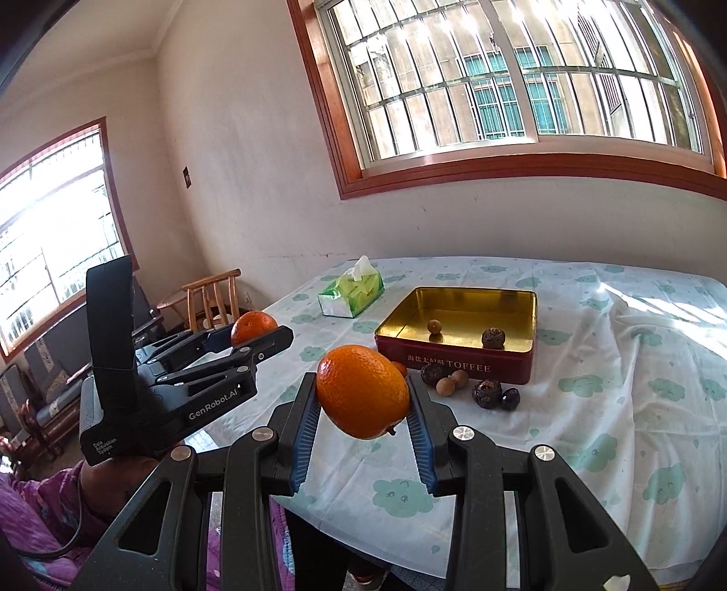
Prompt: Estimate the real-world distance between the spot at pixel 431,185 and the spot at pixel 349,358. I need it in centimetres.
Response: ~89.2cm

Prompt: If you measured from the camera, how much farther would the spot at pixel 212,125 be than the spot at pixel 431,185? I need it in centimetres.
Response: ~59.1cm

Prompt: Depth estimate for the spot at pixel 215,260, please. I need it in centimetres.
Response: ~235.9cm

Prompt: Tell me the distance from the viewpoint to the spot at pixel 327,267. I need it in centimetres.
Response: ~137.8cm

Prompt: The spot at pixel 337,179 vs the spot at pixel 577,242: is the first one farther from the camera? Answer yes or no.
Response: yes

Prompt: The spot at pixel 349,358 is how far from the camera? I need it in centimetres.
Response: ~10.6cm

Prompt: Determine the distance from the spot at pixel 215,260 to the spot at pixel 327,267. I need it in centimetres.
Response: ~158.2cm

